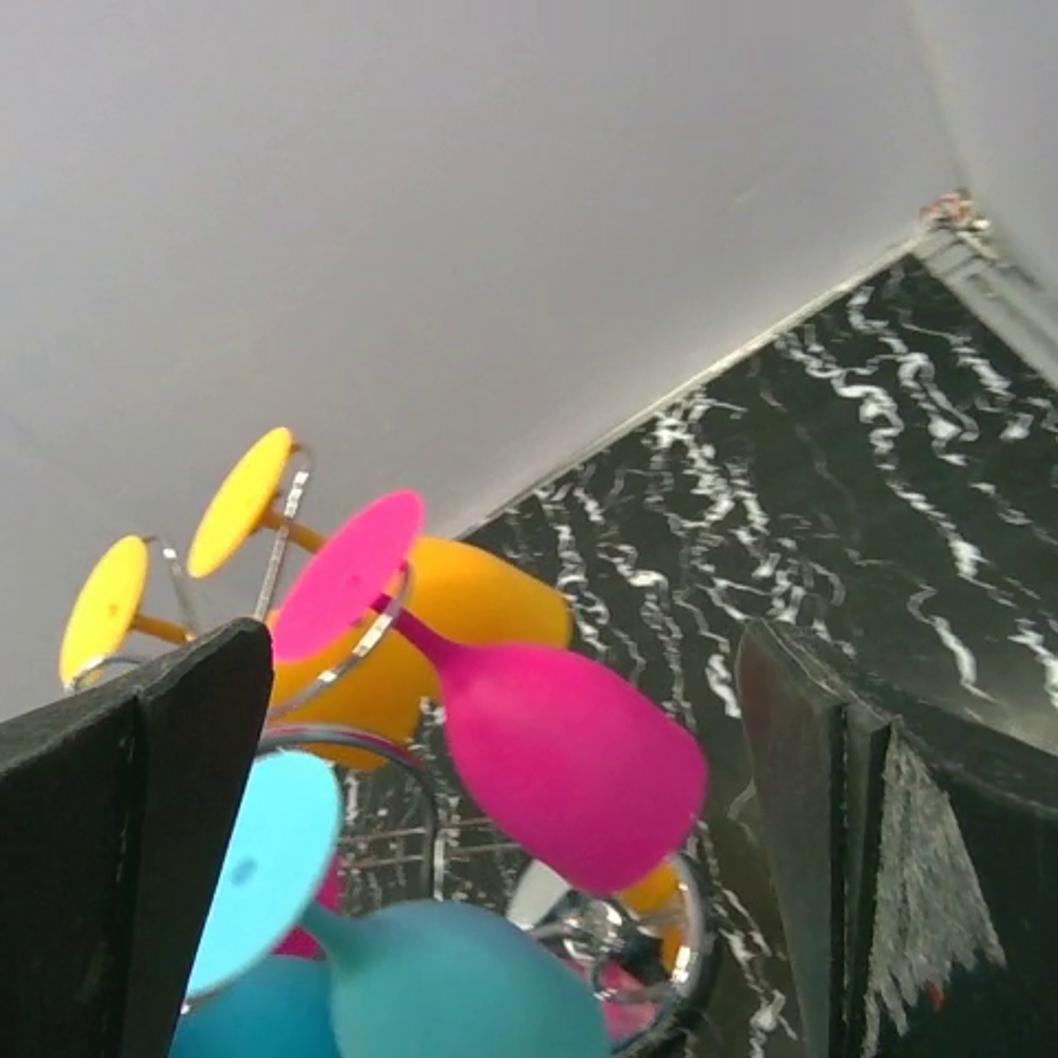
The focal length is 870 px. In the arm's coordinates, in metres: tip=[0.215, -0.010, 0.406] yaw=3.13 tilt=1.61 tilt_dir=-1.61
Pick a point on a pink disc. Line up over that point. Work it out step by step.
Pink disc: at (355, 567)
Where the gripper would land: (1018, 1048)
Offset right in the image ≈ -0.110 m
Offset up in the image ≈ 0.110 m
Image right, in the arm's axes = (cos(yaw), sin(yaw)) = (cos(3.13), sin(3.13)) = (-1.000, 0.012)
Image up, in the arm's axes = (-sin(yaw), cos(yaw)) = (-0.012, -1.000)
Move = offset right × image right + offset up × image up = -0.110 × (-1.000, 0.012) + 0.110 × (-0.012, -1.000) = (0.109, -0.111) m
Target = tip + move = (0.215, -0.010) + (0.109, -0.111) = (0.324, -0.121) m
Length of the move = √(0.109² + (-0.111)²) = 0.156 m
Lined up before moving (within 0.02 m)? 0.156 ≥ 0.02, so no
